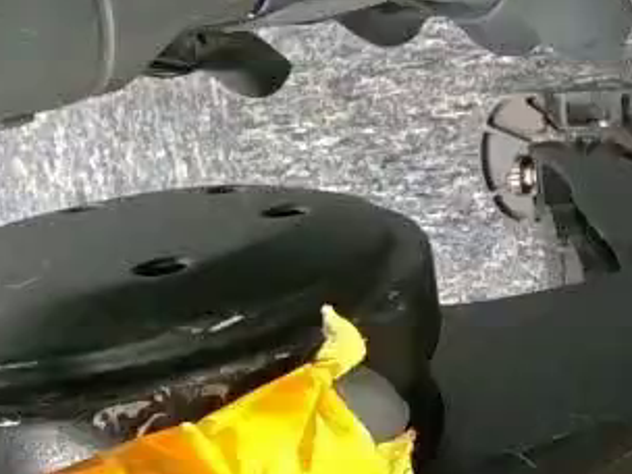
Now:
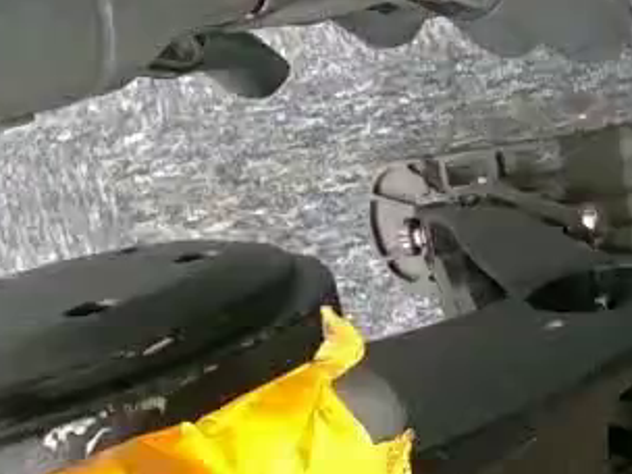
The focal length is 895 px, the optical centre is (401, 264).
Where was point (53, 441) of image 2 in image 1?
[101, 422]
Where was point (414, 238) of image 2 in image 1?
[525, 176]
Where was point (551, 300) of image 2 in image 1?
out of view
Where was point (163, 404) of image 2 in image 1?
[227, 398]
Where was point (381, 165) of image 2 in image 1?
[499, 95]
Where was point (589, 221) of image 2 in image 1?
out of view
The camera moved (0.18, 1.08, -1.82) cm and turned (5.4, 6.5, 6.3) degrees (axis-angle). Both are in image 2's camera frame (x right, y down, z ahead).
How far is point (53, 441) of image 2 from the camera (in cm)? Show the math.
Match in image 1: (101, 422)
Lens distortion: small
Corrected for the turn = (101, 422) rotated by (-5.4, -6.5, -6.3) degrees = (0, 561)
Shift in y = 561 − 441 = 120 px
Pixels from centre = 561 − 264 = 297 px
Depth = (focal length × move down − pixels from centre × move ahead) / shift = (895 × 1.08 − 297 × (-1.82)) / 120 = (966.6 − (-540.54)) / 120 = 1507.14 / 120 = 12.6 cm
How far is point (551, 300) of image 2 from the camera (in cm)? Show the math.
Match in image 1: out of view, so can't triangulate
Depth by eye ≈ 27.1 cm
